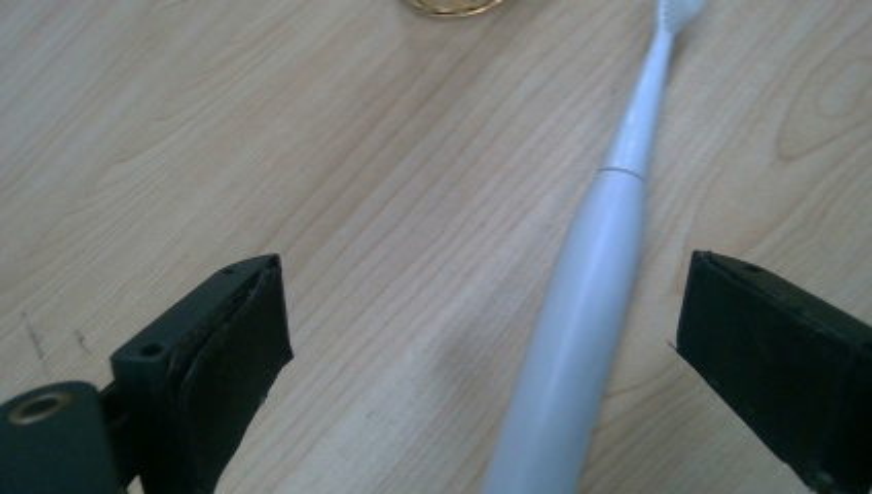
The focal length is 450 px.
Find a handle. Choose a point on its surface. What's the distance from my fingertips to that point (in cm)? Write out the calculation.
Where the fingertips would meet: pixel (474, 276), depth ≈ 11.4 cm
Handle: pixel (576, 340), depth ≈ 12.8 cm
Forward = object depth - fingertip depth = 12.8 - 11.4 = 1.4 cm
Right of the fingertips ≈ 3.1 cm
Down from the fingertips ≈ 1.9 cm
Straight-line distance = √(forward² + right² + down²) = √(1.4² + 3.1² + 1.9²) = 3.9 cm
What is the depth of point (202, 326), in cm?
6.6
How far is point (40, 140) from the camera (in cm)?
24.7
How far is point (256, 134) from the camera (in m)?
0.208
